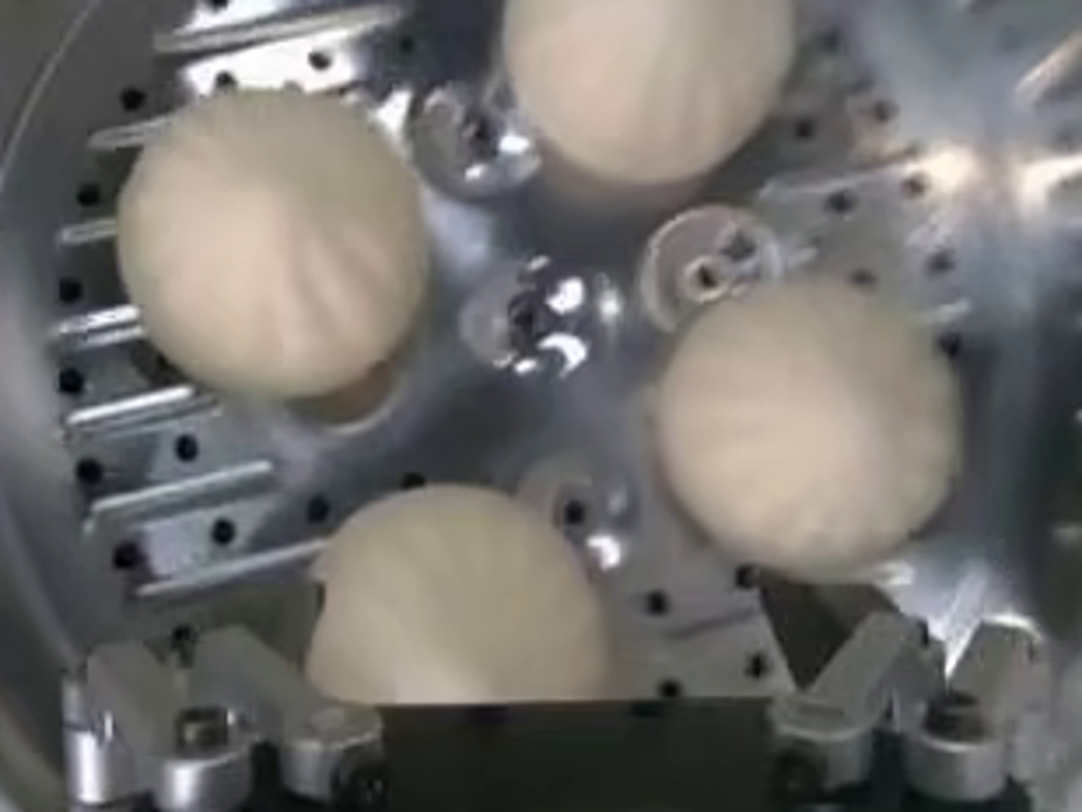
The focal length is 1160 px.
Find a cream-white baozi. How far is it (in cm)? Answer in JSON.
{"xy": [653, 8], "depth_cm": 27.0}
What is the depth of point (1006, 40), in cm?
29.1
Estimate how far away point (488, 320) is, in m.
0.309
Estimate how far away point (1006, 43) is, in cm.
29.1
